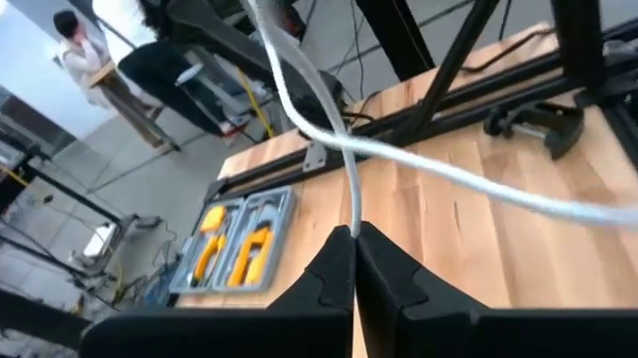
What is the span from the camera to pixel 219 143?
122.49 inches

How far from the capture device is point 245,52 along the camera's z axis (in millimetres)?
519

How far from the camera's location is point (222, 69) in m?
2.141

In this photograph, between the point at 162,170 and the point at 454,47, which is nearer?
the point at 454,47

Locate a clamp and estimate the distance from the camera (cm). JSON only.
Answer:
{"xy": [534, 123], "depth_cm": 43.7}

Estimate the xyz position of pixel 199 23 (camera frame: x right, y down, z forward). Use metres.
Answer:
(-0.174, -0.225, 0.500)

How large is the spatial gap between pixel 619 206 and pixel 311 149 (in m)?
0.478

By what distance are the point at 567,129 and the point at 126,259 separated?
299.1 centimetres

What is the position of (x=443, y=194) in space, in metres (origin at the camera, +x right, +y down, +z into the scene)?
(0.171, 0.022, 0.470)

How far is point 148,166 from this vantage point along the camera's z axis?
3.848 m

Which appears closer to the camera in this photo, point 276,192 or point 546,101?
point 546,101

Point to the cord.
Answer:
(354, 215)

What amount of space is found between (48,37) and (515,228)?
5259mm

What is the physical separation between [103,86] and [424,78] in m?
3.312

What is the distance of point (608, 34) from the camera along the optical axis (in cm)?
44.7

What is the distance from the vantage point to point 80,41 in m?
2.834

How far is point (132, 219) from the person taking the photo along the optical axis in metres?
2.884

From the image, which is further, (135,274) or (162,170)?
(162,170)

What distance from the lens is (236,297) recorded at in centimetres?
57.6
